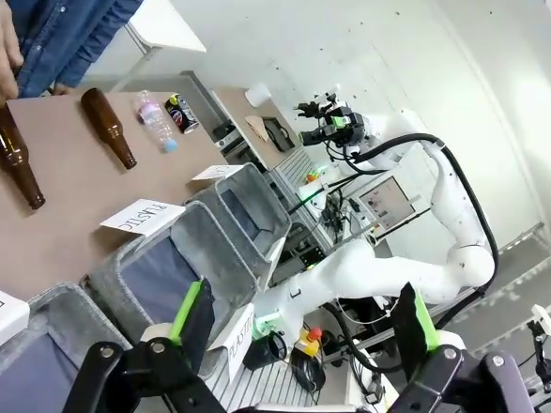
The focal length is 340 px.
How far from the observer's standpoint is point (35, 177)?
0.439 meters

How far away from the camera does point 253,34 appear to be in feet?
9.526

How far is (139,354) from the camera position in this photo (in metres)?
0.092

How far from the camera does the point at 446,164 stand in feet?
2.536

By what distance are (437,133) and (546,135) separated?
1019mm

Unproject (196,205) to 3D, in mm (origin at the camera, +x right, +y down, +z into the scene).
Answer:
(-149, -3, 628)

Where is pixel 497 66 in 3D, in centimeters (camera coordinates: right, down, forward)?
(186.1, -121.3, 226.6)

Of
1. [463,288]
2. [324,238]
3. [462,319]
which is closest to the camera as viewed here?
[463,288]

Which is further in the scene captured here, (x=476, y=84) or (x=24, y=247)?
(x=476, y=84)

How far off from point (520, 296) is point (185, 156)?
3015mm

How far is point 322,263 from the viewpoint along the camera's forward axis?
905 mm

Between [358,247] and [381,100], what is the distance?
93.09 inches

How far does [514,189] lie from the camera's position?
2.752 meters

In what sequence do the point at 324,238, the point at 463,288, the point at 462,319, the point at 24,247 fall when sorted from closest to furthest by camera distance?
the point at 24,247, the point at 463,288, the point at 324,238, the point at 462,319

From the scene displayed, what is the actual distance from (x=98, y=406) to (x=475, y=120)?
334.1 centimetres

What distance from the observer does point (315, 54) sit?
9.370ft

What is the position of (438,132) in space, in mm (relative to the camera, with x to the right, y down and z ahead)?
(1486, -688, 2811)

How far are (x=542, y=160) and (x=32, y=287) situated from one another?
3.368 m

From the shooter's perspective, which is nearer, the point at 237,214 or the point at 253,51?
the point at 237,214

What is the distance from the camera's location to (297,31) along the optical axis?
2.822 metres

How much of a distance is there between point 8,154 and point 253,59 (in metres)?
2.915

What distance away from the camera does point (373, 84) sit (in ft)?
9.271
